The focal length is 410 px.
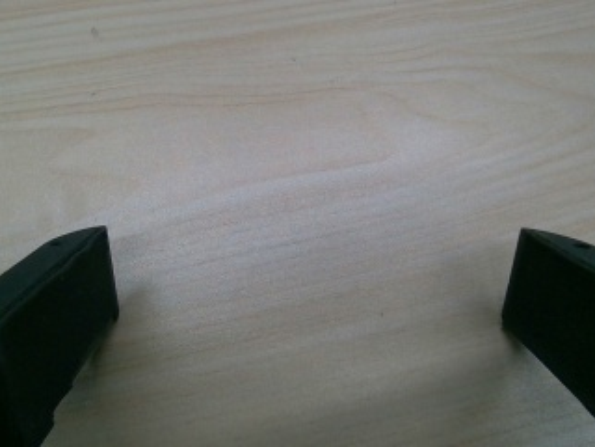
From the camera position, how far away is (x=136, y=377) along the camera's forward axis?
0.092 metres

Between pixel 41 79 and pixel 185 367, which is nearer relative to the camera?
pixel 185 367

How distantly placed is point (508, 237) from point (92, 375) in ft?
0.365

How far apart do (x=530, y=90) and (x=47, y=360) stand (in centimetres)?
15.2

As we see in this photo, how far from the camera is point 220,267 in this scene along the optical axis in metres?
0.104

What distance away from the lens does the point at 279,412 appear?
0.296ft

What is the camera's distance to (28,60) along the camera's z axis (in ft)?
0.432

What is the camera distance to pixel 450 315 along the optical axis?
102mm

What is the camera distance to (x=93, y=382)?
91mm

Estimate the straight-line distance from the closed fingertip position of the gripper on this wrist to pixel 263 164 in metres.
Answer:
0.028

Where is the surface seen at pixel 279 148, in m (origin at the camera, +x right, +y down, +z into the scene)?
(-0.005, -0.023, 0.121)

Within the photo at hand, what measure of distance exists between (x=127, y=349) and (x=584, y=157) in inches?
5.46

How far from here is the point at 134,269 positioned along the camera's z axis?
10.3 centimetres

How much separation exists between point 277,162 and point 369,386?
0.064 meters

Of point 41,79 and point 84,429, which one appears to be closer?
point 84,429

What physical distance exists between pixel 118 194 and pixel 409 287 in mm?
83

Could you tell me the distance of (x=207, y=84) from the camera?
130mm

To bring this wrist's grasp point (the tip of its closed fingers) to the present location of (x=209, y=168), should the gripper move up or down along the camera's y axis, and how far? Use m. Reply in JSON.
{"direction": "up", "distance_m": 0.024}

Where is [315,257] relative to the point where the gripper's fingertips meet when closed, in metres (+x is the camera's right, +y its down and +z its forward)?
(0.002, 0.001, -0.007)

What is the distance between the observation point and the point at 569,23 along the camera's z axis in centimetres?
14.9

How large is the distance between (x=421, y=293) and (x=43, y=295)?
83 mm

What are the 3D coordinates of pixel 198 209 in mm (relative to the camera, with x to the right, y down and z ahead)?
(-28, -4, 111)

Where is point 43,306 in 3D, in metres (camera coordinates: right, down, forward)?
(-0.041, 0.013, 0.063)

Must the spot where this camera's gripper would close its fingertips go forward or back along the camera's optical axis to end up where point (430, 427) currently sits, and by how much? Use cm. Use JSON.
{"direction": "back", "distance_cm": 2.3}
